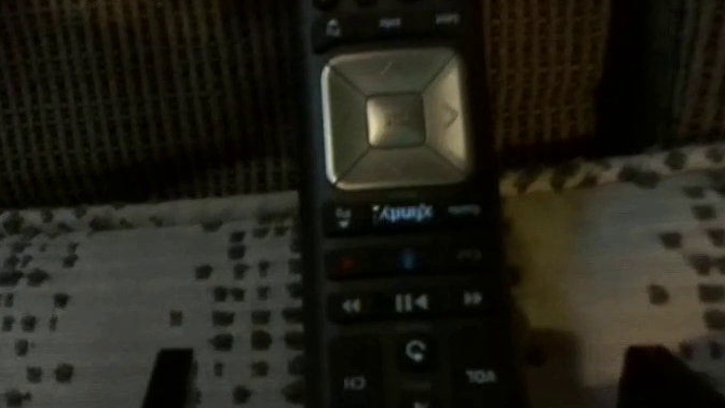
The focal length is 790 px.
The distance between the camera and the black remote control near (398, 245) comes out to 7 in.
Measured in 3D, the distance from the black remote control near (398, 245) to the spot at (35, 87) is 5 in.
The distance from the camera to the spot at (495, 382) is 6 in.
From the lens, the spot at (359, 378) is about 6 in away.
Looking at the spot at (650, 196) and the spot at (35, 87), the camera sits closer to the spot at (650, 196).
